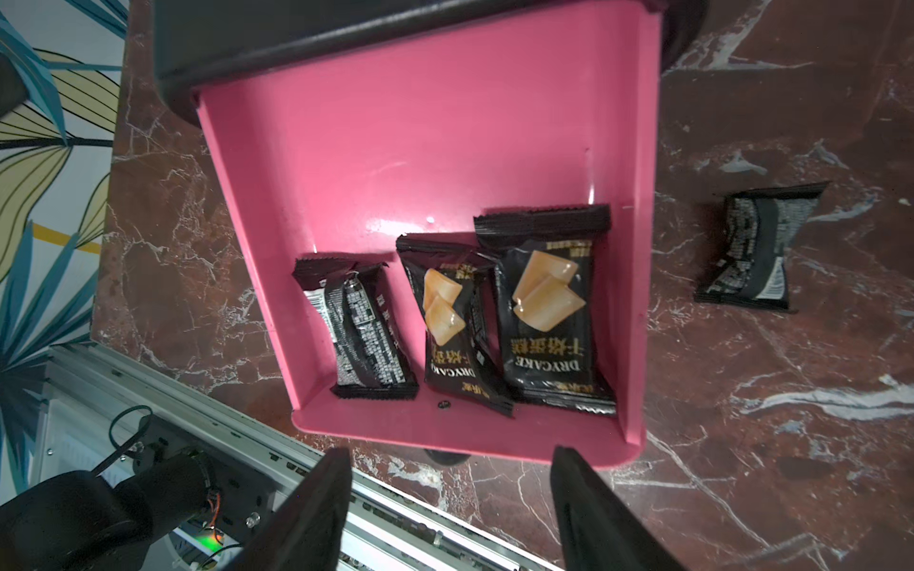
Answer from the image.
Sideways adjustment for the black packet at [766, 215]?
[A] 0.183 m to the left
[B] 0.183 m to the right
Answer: B
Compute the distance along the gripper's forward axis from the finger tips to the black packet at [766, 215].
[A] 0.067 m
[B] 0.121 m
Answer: B
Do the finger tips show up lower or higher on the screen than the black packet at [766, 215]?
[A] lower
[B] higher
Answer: A
